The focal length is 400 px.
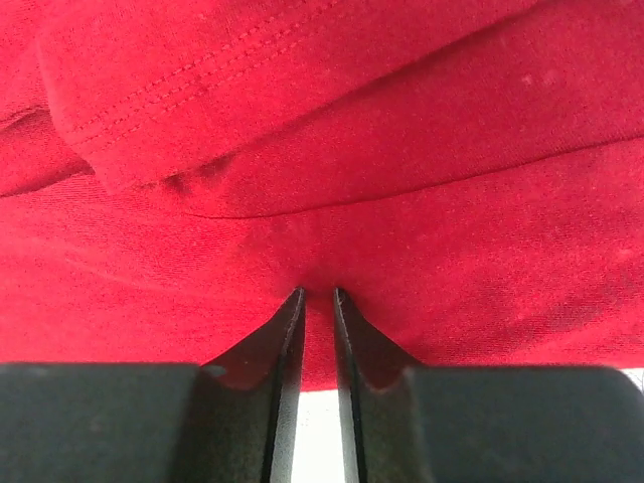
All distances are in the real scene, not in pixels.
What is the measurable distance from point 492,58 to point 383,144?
0.035 meters

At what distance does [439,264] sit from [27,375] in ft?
0.386

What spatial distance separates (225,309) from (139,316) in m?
0.046

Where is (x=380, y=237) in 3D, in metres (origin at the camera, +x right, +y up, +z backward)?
(0.020, 0.003, -0.133)

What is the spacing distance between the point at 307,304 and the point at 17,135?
0.124 metres

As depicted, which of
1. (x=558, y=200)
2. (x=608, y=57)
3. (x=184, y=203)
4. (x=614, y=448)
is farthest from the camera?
(x=184, y=203)

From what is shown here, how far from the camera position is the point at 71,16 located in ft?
0.349

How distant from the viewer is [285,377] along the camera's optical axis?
0.078 meters

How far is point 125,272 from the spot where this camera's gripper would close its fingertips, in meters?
0.079

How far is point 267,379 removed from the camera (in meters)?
0.068

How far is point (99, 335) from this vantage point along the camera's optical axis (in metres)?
0.187

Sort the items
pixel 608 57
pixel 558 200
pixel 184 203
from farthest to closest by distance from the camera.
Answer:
pixel 184 203
pixel 558 200
pixel 608 57

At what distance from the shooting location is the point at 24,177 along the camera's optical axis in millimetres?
151

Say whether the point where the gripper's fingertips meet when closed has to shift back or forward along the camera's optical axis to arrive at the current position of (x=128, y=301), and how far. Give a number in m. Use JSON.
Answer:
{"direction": "forward", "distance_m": 0.027}

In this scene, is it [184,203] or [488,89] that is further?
[184,203]

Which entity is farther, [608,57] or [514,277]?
[514,277]

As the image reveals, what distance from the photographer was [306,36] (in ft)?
0.322

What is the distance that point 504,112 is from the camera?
10.7 cm

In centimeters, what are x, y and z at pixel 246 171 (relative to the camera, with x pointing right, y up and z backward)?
(-2.4, 2.4, -12.6)

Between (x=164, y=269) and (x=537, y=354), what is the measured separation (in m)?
0.140

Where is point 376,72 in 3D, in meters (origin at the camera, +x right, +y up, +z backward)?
(0.014, 0.045, -0.101)

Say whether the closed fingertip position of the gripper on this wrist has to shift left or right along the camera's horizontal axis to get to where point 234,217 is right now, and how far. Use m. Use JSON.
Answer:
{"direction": "left", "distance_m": 0.028}

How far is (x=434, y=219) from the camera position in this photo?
0.418 ft

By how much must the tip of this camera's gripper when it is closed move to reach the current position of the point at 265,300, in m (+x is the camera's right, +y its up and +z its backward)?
(-0.021, -0.002, -0.003)

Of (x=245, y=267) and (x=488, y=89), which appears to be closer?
(x=488, y=89)

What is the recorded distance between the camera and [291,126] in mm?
116

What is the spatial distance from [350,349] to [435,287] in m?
0.057
